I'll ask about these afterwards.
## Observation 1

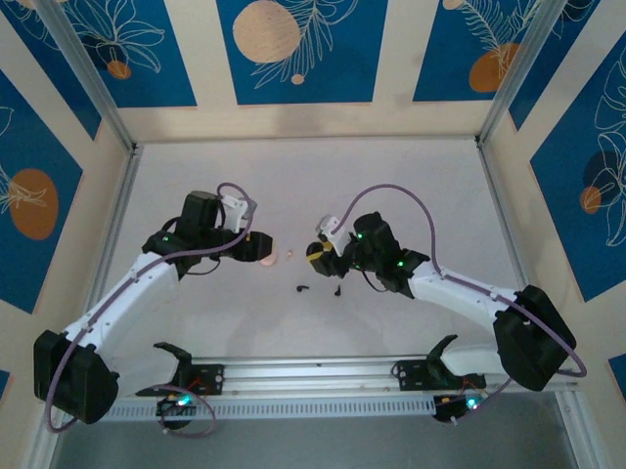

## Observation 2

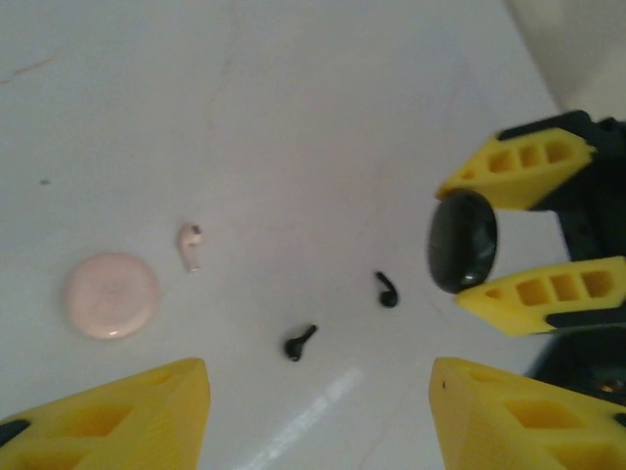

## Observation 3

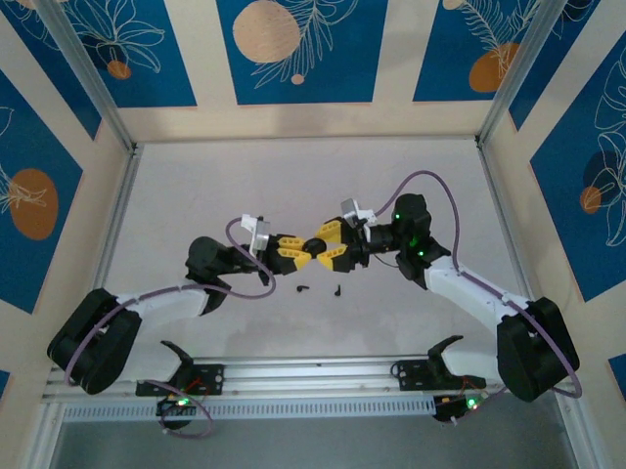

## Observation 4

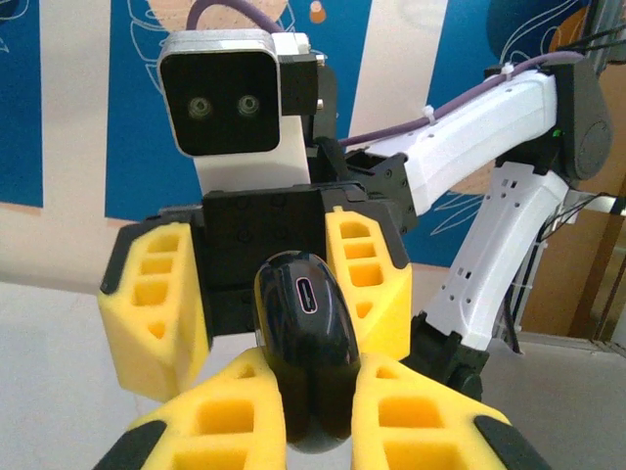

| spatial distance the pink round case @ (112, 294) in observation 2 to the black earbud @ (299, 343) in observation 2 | 12.9 centimetres |
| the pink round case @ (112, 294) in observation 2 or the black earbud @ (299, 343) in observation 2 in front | the pink round case |
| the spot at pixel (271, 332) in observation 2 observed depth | 27.8 centimetres |
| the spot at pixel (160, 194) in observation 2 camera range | 26.2 centimetres |
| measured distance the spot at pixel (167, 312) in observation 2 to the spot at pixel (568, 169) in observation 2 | 23.4 centimetres |
